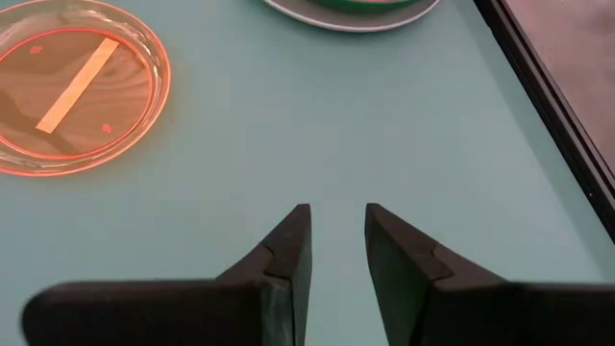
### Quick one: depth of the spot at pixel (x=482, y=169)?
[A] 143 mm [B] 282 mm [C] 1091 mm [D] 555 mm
[B] 282 mm

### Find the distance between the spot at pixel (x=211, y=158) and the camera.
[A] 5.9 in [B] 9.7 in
[B] 9.7 in

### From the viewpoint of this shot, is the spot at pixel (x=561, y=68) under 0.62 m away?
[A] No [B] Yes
[B] Yes

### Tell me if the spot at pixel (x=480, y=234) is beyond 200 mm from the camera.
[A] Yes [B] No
[A] Yes

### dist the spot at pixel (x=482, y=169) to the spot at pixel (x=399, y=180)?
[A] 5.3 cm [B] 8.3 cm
[B] 8.3 cm

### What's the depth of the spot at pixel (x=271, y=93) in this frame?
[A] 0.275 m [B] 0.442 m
[A] 0.275 m

